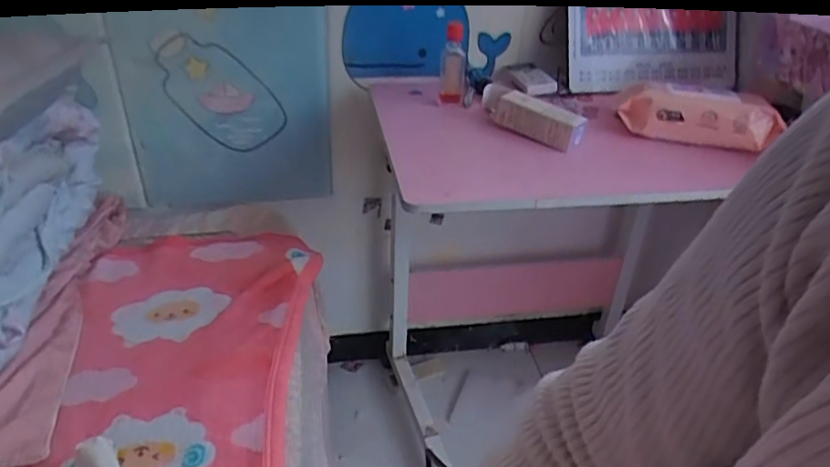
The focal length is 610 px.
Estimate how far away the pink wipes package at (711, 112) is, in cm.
84.3
